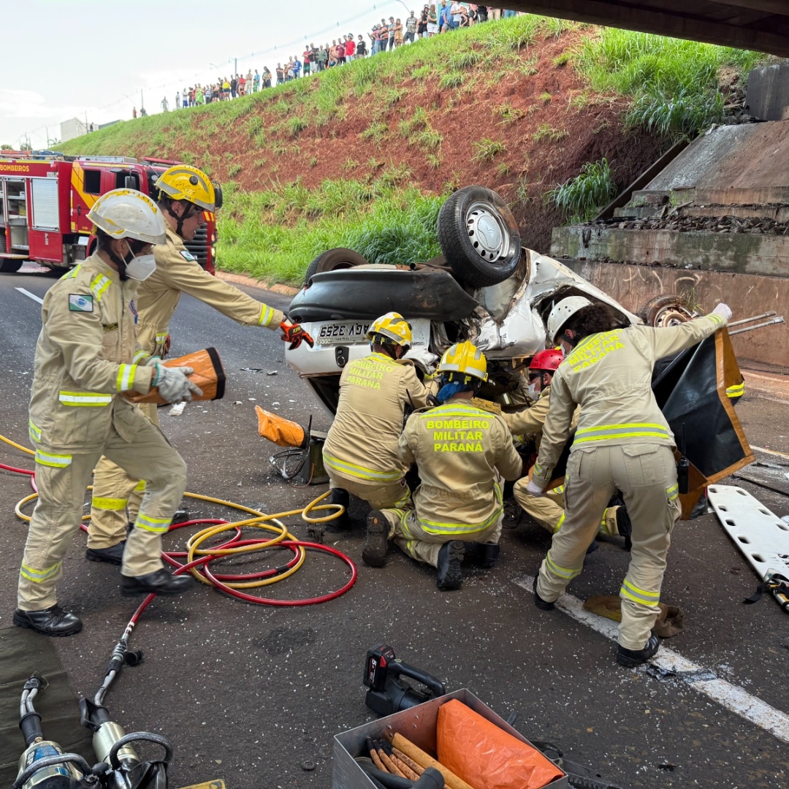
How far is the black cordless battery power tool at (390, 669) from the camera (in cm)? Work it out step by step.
Opposite edges: (363, 683), (443, 683)
Physical span across the line of sight ~ 28.7 cm
Apparent span = 443 - 363 = 80 px
Focal length ~ 760 px
Depth = focal length * physical span / apparent span = 760 * 28.7 / 80 = 272.6 cm
